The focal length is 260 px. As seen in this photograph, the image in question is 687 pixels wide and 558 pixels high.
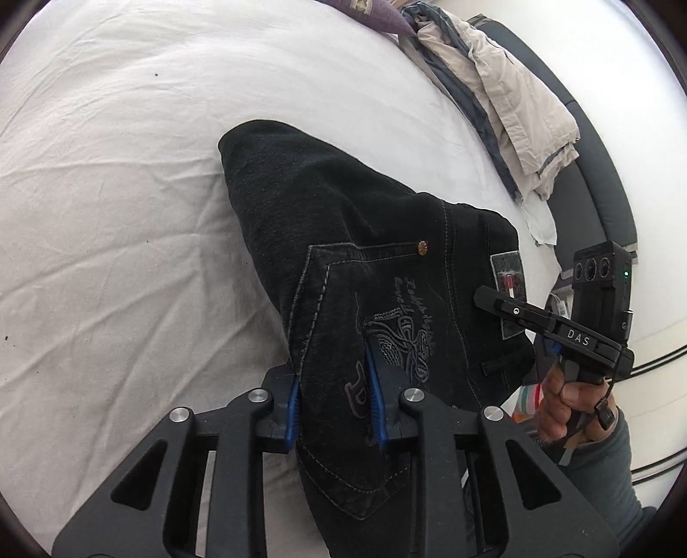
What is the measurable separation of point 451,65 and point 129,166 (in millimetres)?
1005

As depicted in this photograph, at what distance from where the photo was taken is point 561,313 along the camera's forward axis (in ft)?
3.54

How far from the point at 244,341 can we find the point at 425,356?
10.1cm

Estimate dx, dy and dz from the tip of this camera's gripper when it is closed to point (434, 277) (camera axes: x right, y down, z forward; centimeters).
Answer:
(6.5, -3.4, 3.9)

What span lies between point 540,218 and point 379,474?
4.073 feet

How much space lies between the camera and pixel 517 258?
8.42 inches

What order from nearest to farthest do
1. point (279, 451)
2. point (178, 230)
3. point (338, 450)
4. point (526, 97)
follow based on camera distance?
point (279, 451), point (338, 450), point (178, 230), point (526, 97)

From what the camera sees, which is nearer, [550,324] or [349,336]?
[349,336]

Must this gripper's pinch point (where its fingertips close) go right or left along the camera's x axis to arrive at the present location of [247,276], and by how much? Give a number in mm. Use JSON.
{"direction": "left", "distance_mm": 44}

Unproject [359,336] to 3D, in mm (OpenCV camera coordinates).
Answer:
(8, 24, 103)

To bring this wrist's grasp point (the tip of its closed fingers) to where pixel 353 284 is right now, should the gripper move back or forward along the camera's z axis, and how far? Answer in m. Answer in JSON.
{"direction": "back", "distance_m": 0.022}

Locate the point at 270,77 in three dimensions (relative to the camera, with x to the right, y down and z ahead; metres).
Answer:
(-0.061, -0.180, 0.185)

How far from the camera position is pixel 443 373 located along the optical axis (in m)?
0.15

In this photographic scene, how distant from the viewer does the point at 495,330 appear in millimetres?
198

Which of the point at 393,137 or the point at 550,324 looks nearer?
the point at 550,324

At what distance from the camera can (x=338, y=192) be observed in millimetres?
126

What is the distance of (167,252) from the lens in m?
0.10

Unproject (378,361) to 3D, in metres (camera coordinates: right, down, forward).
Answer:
(0.016, 0.033, 0.096)

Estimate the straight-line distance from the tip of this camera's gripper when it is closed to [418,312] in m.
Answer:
0.05

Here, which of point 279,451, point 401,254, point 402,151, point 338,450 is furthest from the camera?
point 402,151

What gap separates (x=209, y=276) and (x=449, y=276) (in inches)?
6.12

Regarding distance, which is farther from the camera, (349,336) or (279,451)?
(349,336)

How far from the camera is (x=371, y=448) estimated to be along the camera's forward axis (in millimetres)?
90

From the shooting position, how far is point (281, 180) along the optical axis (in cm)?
11.1

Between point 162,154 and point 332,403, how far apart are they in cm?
14.8

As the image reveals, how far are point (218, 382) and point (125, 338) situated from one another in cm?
4.6

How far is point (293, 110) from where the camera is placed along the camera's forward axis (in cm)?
18.6
